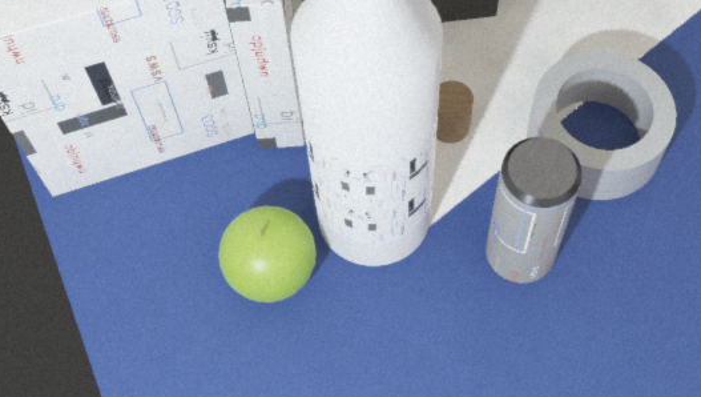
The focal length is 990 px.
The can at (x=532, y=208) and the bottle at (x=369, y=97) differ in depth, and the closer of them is the bottle.
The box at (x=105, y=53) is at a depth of 67.2 cm.
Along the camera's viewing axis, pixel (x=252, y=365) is 72.4 cm out.
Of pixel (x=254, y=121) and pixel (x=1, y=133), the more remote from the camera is pixel (x=1, y=133).
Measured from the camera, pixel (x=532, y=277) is 73.2 cm away.
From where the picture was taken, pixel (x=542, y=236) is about 66.7 cm away.
